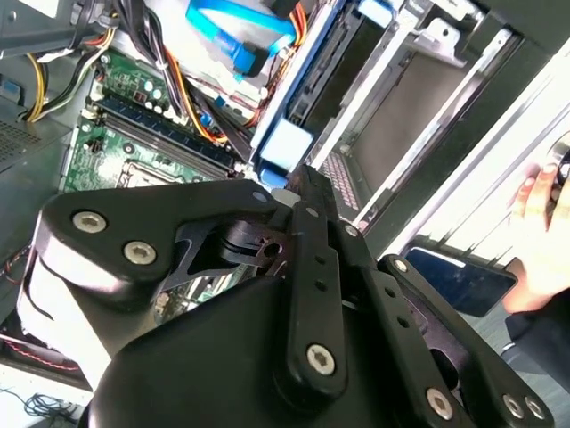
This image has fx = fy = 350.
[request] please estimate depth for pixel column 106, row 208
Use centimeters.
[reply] 8 centimeters
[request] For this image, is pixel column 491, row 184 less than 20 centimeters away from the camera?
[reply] No
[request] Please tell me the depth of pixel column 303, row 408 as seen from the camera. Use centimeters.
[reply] 6 centimeters
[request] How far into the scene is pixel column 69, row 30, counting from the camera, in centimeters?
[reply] 24 centimeters
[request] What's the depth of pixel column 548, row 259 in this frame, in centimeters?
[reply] 40 centimeters
